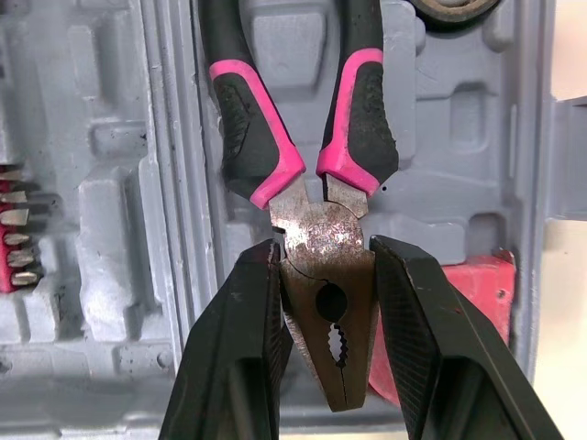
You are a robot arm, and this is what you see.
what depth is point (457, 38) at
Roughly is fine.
The depth is 12 cm.
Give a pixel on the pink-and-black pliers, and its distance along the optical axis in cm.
(353, 118), 9 cm
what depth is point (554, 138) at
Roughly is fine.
Depth: 12 cm.
